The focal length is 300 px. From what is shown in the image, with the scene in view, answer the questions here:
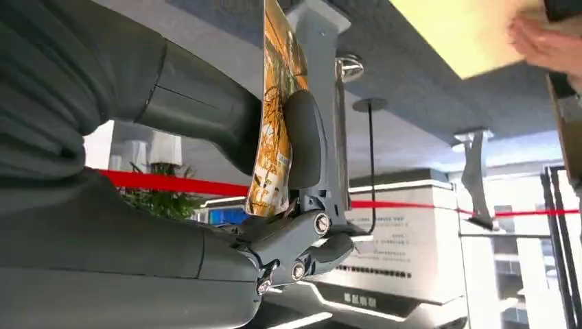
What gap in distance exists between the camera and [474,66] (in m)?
0.449

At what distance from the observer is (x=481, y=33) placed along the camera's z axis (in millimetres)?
374

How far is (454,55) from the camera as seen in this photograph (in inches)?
16.56

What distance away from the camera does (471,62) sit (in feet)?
1.436

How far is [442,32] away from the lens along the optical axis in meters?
0.370

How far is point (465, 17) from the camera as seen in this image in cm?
34.7

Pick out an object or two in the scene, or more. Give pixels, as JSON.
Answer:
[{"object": "orange patterned card", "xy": [276, 103]}]
